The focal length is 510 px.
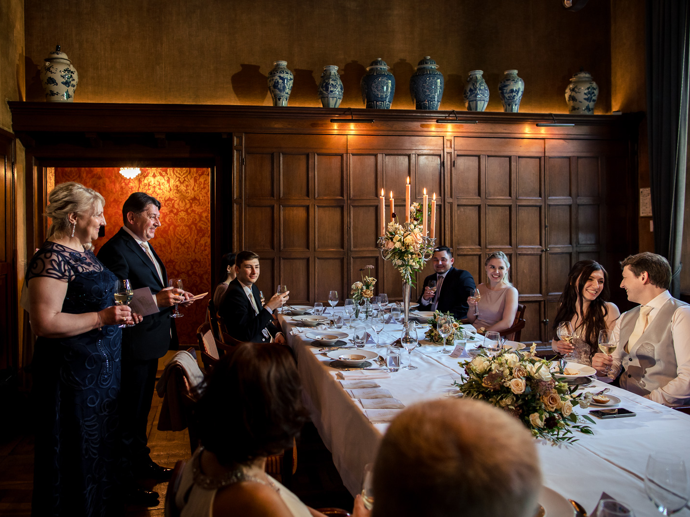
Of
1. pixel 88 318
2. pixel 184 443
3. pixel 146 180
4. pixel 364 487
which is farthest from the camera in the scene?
pixel 146 180

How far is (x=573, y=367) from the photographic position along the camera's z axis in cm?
232

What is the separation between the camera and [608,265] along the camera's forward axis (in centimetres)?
630

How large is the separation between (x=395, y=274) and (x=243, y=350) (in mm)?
4894

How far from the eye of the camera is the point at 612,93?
260 inches

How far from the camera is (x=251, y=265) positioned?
4021 mm

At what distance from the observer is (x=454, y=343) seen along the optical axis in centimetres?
321

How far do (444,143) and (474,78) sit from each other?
0.87 metres

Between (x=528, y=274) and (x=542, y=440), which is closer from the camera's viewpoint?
(x=542, y=440)

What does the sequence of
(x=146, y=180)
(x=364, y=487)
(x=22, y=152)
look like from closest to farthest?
(x=364, y=487) < (x=22, y=152) < (x=146, y=180)

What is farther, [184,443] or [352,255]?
[352,255]

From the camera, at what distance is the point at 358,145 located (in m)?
5.90

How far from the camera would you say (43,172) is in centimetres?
582

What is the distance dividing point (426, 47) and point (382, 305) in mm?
3821

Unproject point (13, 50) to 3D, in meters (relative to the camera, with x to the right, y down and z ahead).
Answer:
(-3.50, -2.20, 5.45)

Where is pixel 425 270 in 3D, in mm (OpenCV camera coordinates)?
(968, 145, 6090)

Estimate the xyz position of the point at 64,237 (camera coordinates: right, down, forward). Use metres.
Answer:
(-1.33, -0.10, 2.44)

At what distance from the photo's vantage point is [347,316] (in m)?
4.44

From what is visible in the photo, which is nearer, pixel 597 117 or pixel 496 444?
pixel 496 444

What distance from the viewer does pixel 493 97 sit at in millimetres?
6493

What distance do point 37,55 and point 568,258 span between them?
6.63 m

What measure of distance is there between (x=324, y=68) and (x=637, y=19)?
3.76m

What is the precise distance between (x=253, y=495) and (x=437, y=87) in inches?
224
